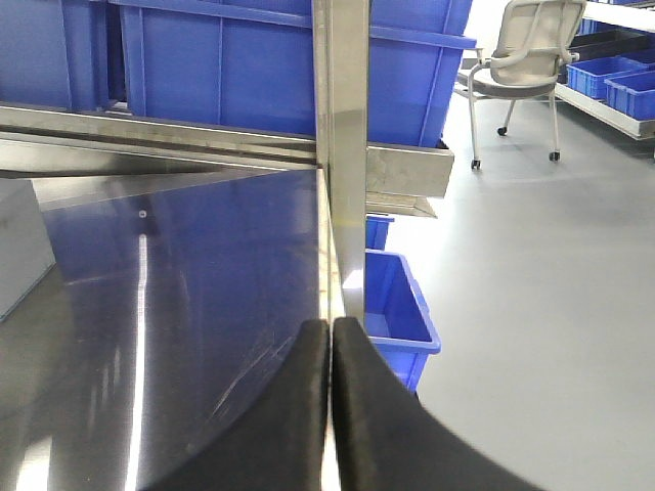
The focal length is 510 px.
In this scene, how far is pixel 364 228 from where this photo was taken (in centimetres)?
69.0

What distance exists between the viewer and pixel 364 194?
2.206ft

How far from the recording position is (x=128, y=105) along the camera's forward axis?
2.373ft

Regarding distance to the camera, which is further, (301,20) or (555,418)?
(555,418)

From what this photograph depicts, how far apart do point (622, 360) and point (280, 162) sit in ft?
4.250

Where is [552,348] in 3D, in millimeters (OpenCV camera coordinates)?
(680, 353, 1510)

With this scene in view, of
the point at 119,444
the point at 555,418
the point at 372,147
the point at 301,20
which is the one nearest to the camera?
the point at 119,444

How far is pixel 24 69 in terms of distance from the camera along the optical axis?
68.1 centimetres

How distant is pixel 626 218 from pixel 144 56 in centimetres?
223.5

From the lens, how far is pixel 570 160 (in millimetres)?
2902

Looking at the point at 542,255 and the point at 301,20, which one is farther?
the point at 542,255

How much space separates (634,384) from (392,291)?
0.722 m

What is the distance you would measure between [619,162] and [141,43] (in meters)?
2.904

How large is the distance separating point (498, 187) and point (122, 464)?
8.338 feet

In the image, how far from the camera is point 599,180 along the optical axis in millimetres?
2634

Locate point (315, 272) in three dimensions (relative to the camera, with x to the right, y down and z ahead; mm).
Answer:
(-7, 36, 427)

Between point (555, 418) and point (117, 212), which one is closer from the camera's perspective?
point (117, 212)

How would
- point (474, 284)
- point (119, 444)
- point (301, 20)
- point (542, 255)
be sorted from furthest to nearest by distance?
1. point (542, 255)
2. point (474, 284)
3. point (301, 20)
4. point (119, 444)

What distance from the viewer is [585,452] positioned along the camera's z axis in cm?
119.1

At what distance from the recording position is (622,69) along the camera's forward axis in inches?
133.78

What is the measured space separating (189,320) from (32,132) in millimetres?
449

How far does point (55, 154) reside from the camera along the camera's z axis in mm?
641

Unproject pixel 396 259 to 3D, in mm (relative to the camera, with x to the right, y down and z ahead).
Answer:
(187, 75, 1289)
